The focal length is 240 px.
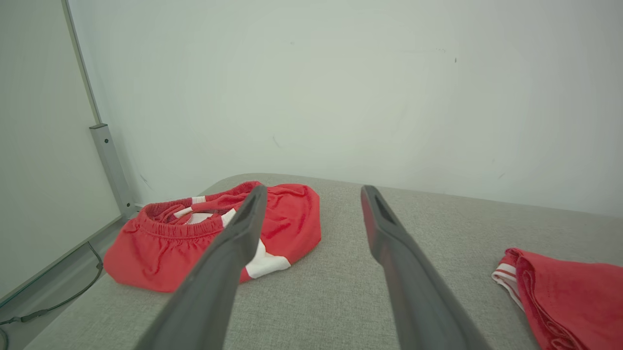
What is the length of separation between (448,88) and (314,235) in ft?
1.395

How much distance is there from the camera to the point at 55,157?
518 millimetres

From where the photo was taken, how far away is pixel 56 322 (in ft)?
0.648

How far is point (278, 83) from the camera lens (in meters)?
0.533

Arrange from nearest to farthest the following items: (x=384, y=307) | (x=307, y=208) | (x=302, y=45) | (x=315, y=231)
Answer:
(x=384, y=307), (x=315, y=231), (x=307, y=208), (x=302, y=45)

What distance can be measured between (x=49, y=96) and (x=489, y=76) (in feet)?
3.050

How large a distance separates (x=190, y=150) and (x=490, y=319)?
68.2 cm

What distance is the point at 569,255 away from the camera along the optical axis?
26.8 cm

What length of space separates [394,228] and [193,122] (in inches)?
25.29

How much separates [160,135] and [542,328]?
0.786m

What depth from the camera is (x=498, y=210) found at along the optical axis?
37.3 centimetres

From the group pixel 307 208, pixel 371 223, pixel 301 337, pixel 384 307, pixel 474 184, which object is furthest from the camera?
pixel 474 184

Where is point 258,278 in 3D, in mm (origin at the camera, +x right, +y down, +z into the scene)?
(-51, 108, 229)

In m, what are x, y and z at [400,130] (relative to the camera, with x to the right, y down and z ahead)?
(0.198, -0.083, 0.527)

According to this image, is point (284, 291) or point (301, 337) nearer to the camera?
point (301, 337)

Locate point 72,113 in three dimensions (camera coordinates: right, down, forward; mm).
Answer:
(-572, -132, 543)

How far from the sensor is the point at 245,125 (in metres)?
0.586

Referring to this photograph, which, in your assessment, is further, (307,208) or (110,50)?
(110,50)

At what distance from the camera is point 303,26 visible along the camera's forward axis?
0.480 m

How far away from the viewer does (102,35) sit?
556 millimetres

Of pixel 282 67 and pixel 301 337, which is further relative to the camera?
pixel 282 67

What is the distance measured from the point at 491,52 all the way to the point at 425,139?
0.202 metres

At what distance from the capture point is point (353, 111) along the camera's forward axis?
529mm
